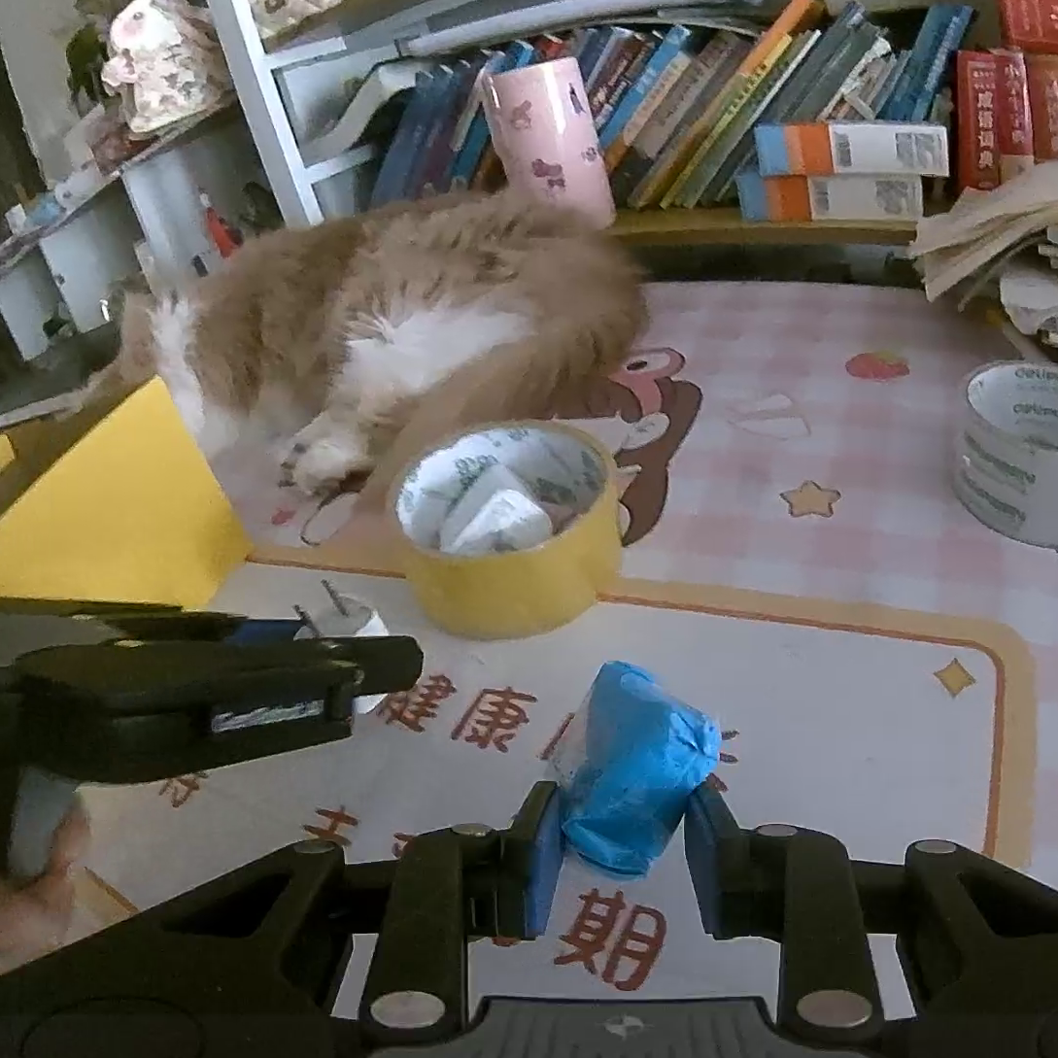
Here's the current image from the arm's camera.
<question>What's the distance from my viewpoint to the yellow tape roll?</question>
<answer>~10.2 inches</answer>
<question>The yellow tape roll: how wide?</question>
<answer>~3.2 inches</answer>
<question>How far from the camera would you say the furry tan-and-white cat at x=363, y=337 is?</question>
<answer>~16.1 inches</answer>
